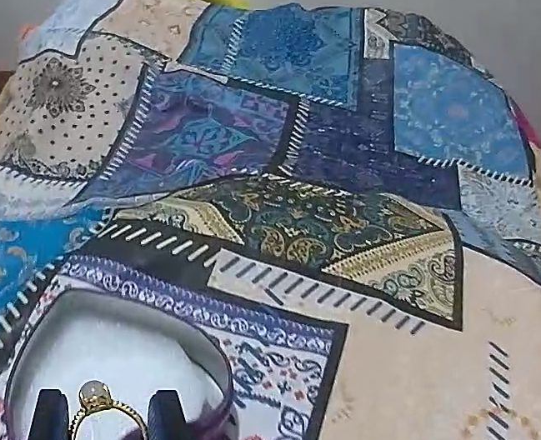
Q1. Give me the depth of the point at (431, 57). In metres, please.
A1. 0.707 metres.

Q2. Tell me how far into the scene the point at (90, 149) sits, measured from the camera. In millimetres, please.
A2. 579 millimetres.

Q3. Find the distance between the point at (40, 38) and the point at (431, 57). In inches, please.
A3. 22.3 inches.

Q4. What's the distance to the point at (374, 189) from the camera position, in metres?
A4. 0.558 metres.

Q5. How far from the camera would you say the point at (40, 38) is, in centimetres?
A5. 67.1 centimetres.

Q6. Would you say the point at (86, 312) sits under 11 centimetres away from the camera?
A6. No.

